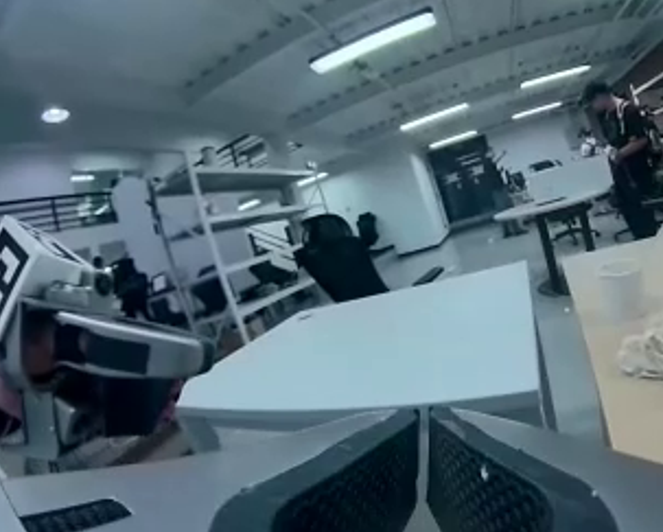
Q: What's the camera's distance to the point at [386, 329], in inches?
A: approximately 27.9 inches
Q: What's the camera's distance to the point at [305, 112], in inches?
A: approximately 187.7 inches
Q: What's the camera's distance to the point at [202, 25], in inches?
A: approximately 93.4 inches
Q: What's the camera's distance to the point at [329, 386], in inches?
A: approximately 20.7 inches
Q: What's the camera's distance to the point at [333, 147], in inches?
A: approximately 203.7 inches
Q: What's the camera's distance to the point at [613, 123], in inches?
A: approximately 70.0 inches
